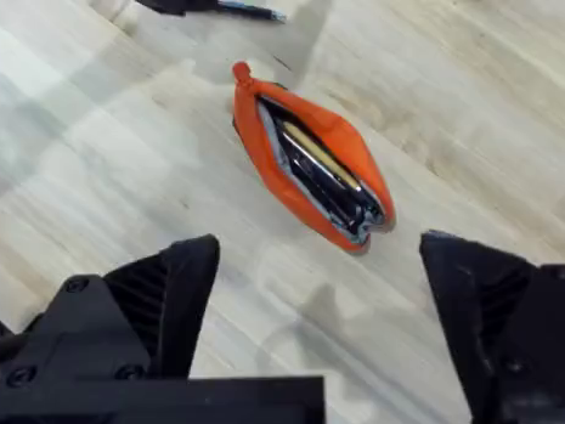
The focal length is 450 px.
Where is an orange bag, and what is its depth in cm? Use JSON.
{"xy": [314, 162], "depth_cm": 49.3}
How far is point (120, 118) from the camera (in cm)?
55.1
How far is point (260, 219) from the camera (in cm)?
52.6
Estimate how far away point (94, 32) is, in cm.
56.9
